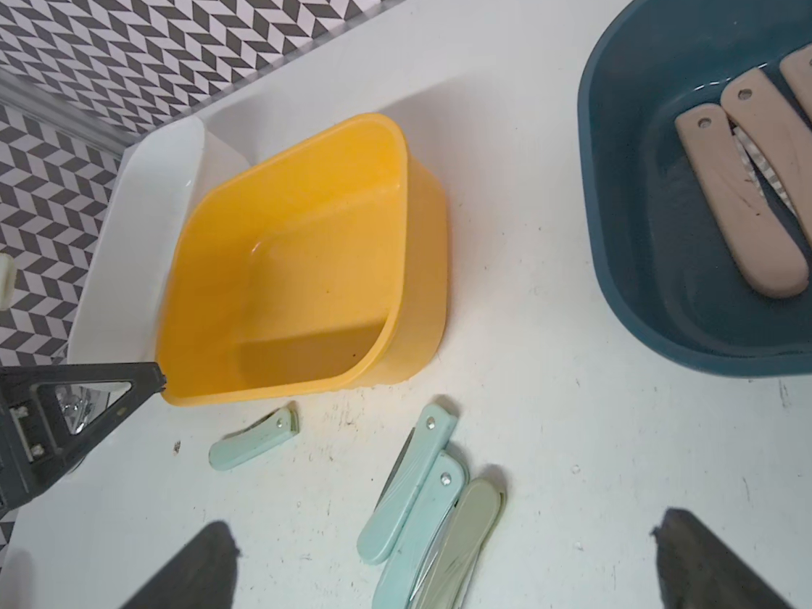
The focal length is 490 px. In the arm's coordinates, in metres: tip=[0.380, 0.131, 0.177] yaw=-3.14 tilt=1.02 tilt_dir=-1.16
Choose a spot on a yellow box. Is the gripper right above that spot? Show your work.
Yellow box: pixel (304, 302)
Where the gripper would land: (610, 522)
Gap right in the picture: about -0.214 m
Gap up in the picture: about 0.144 m
Picture right, in the arm's axes = (cos(yaw), sin(yaw)) = (cos(-3.14), sin(-3.14)) = (-1.000, -0.002)
Picture up, in the arm's axes = (-sin(yaw), cos(yaw)) = (0.002, -1.000)
Move = gap right * picture right + gap up * picture up = -0.214 * (-1.000, -0.002) + 0.144 * (0.002, -1.000) = (0.214, -0.144) m
Goal = tip + move = (0.380, 0.131) + (0.214, -0.144) = (0.594, -0.013) m
Distance to move = sqrt(0.214^2 + (-0.144)^2) = 0.258 m
Lined up (within 0.02 m)? 0.258 >= 0.02, so no
